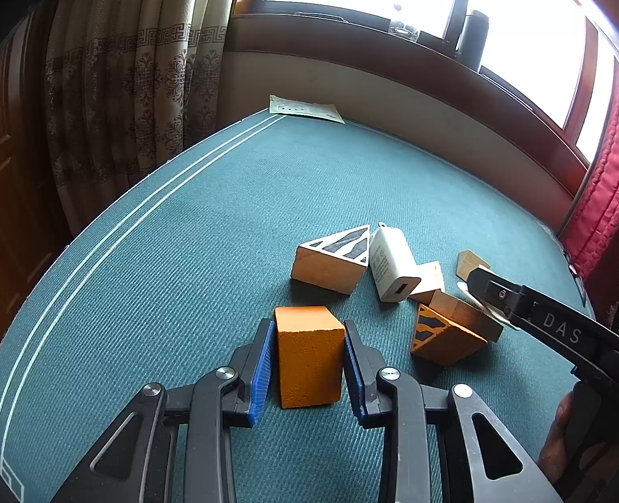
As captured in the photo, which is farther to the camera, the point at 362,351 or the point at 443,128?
the point at 443,128

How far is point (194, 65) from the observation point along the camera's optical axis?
0.435 metres

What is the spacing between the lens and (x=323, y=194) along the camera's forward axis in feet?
0.767

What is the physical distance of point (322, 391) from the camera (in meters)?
0.101

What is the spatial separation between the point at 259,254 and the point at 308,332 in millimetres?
79

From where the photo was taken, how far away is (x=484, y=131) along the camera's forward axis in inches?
16.78

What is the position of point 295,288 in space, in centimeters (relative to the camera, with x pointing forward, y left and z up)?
(15.1, 0.9, -2.3)

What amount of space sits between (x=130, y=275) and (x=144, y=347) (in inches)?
2.06

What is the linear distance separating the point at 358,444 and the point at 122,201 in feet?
0.816

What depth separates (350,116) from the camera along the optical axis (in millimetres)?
508

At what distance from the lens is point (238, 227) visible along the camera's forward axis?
17.7cm

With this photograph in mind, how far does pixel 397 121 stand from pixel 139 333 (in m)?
0.590

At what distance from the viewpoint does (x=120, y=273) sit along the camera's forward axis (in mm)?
125

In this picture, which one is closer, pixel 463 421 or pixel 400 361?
pixel 463 421

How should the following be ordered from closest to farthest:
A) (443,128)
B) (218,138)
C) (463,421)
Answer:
1. (463,421)
2. (218,138)
3. (443,128)

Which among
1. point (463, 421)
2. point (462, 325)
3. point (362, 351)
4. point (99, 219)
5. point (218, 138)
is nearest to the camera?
point (463, 421)

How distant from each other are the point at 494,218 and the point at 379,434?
0.377 meters

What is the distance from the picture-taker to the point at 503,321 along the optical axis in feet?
0.393

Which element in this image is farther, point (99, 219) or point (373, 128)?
point (373, 128)

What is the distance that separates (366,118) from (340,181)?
0.347 meters

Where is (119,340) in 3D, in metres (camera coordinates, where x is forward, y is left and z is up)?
(0.098, 0.103, -0.047)

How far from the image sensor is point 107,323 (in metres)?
0.101

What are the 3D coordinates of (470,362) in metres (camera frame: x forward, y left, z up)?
(0.135, -0.116, -0.078)
